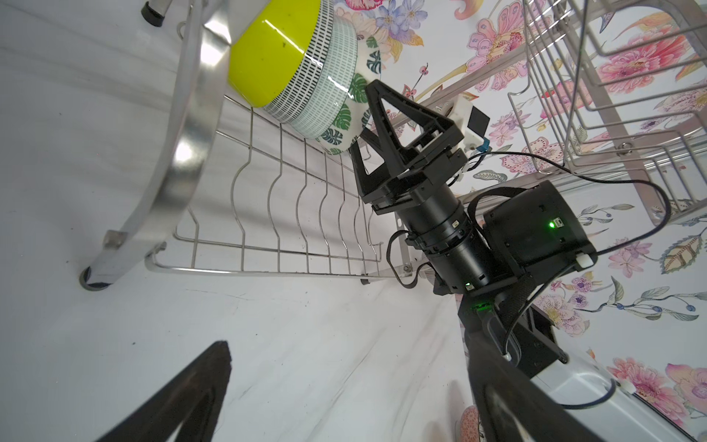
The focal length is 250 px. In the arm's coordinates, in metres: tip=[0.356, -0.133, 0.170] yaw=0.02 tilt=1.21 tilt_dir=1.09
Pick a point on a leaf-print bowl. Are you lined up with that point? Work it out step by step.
Leaf-print bowl: pixel (347, 126)
Where the gripper would land if it went straight down: (174, 361)
Error right in the picture ≈ 0.054 m
Error up in the picture ≈ 0.190 m
Picture right, in the arm's axes = (cos(yaw), sin(yaw)) = (cos(0.02), sin(0.02)) = (1.000, 0.020)
Picture up, in the arm's axes = (-sin(yaw), cos(yaw)) = (-0.020, 1.000)
Move = error right * picture right + error up * picture up = 0.054 * (1.000, 0.020) + 0.190 * (-0.020, 1.000) = (0.050, 0.191) m
Target = tip + move = (0.356, -0.133) + (0.050, 0.191) = (0.406, 0.058) m
Distance to move = sqrt(0.050^2 + 0.191^2) = 0.197 m
Lined up (within 0.02 m)? 0.197 >= 0.02, so no
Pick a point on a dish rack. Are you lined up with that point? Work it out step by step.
Dish rack: pixel (344, 255)
Where the gripper would land if it went straight down: (174, 361)
Error right in the picture ≈ 0.193 m
Error up in the picture ≈ 0.131 m
Picture right, in the arm's axes = (cos(yaw), sin(yaw)) = (cos(0.02), sin(0.02)) = (1.000, 0.020)
Picture up, in the arm's axes = (-sin(yaw), cos(yaw)) = (-0.020, 1.000)
Move = error right * picture right + error up * picture up = 0.193 * (1.000, 0.020) + 0.131 * (-0.020, 1.000) = (0.190, 0.135) m
Target = tip + move = (0.356, -0.133) + (0.190, 0.135) = (0.546, 0.002) m
Distance to move = sqrt(0.190^2 + 0.135^2) = 0.233 m
Lined up (within 0.02 m)? 0.233 >= 0.02, so no
